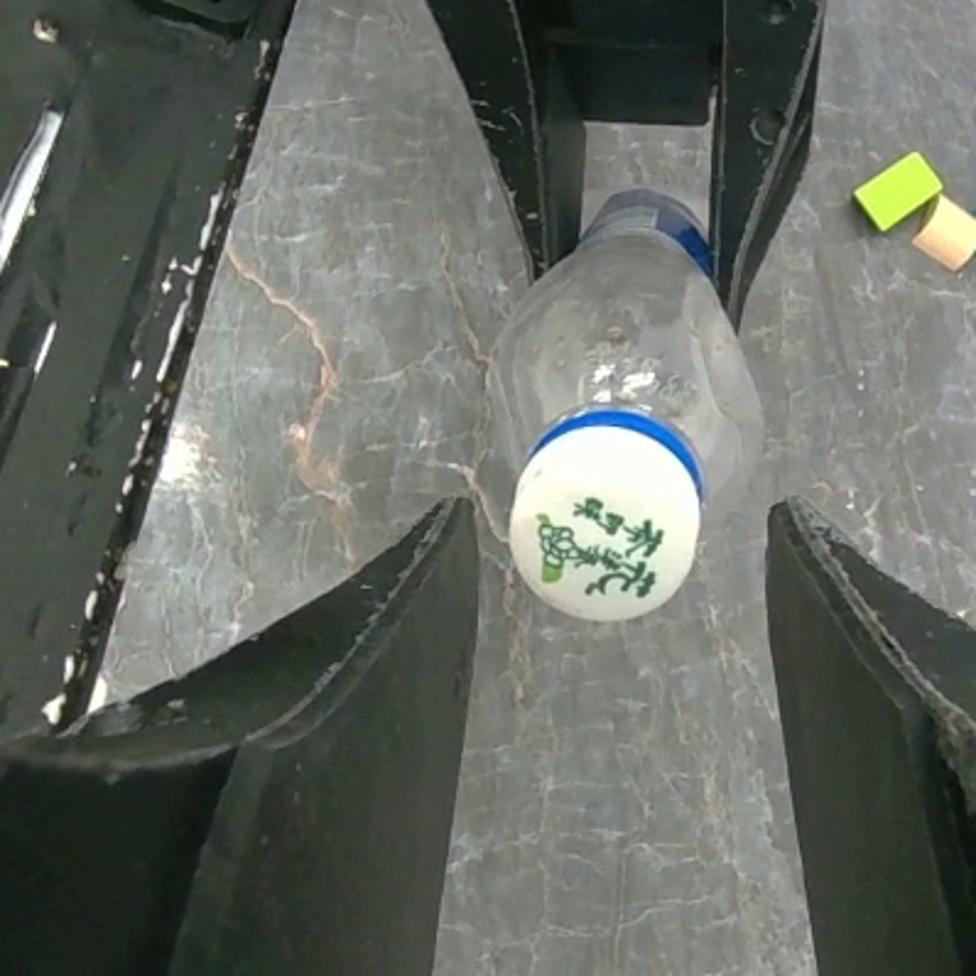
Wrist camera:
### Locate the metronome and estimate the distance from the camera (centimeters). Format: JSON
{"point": null, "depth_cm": null}

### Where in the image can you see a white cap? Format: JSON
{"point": [609, 528]}

